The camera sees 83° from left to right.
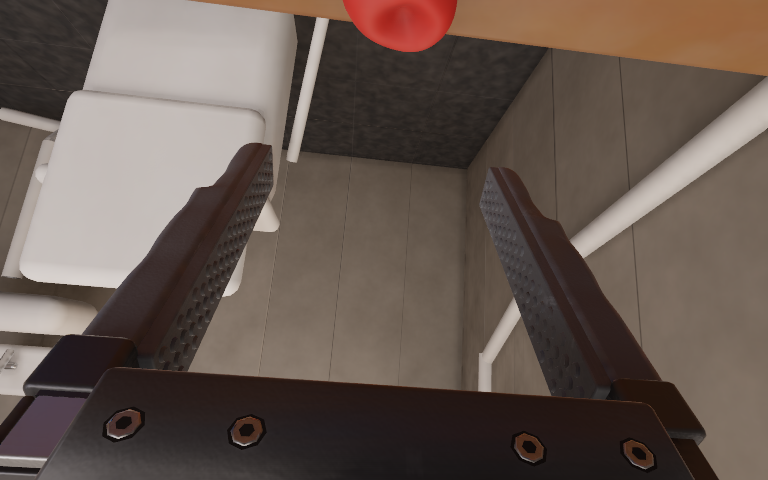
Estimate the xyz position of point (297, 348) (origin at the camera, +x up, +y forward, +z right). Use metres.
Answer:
(-0.473, 1.894, -0.377)

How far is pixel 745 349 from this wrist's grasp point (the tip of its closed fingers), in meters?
0.658

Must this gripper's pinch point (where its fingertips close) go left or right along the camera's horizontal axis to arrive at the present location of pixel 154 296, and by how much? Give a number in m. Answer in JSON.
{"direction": "left", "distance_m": 0.044}

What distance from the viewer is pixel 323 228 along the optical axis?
80.33 inches

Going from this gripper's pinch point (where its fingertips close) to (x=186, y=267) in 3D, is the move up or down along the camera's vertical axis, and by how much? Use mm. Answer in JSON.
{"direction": "down", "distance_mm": 31}

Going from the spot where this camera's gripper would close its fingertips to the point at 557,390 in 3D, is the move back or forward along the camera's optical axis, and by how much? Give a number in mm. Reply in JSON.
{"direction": "back", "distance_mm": 70}

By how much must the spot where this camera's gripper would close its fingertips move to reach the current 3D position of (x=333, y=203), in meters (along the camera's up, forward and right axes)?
(0.150, 1.909, -0.240)

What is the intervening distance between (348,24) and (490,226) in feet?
4.275

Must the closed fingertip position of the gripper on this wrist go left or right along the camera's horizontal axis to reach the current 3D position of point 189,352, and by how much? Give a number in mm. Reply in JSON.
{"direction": "left", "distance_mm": 40}

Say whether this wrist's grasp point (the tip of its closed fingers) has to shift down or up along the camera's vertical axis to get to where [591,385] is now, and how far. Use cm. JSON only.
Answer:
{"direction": "down", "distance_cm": 5.3}

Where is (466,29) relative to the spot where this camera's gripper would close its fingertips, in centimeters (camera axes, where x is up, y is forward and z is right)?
(9.2, 7.4, 4.7)

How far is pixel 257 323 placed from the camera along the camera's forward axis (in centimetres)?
190.5

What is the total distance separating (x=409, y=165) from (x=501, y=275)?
2.784 feet

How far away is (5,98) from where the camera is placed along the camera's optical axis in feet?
6.058

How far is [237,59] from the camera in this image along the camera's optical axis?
2.833ft

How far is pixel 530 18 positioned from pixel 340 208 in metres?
1.866

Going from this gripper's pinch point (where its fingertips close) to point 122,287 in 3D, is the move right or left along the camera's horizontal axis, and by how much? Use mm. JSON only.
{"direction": "left", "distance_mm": 52}

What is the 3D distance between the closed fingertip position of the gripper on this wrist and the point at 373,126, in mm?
1740

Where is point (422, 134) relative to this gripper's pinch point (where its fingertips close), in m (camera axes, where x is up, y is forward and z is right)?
(0.432, 1.713, 0.168)

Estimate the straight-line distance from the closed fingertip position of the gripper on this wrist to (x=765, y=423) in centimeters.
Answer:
65.9
